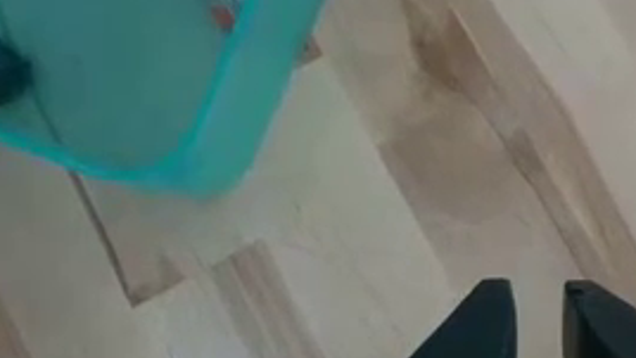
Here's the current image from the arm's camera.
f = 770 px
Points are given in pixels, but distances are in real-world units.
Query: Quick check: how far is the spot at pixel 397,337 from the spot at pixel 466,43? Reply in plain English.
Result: I'd say 0.097 m.
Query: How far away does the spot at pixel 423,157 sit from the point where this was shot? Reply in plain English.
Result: Somewhere near 0.244 m.
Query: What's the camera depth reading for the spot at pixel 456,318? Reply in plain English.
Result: 0.092 m from the camera.
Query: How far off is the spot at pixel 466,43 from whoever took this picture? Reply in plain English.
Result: It's about 0.250 m away.
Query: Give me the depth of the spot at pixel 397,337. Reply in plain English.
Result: Somewhere near 0.233 m.
